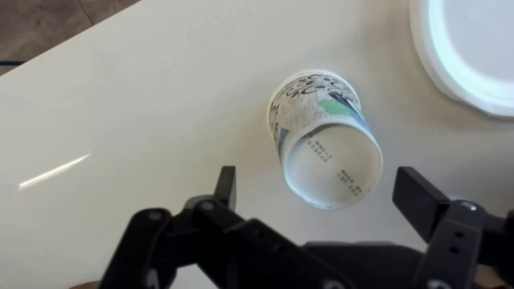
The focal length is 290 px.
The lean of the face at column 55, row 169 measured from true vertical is 90 degrees.
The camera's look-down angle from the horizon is 69 degrees.
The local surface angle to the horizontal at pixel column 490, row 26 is 1 degree.
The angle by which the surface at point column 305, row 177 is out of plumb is 84 degrees.
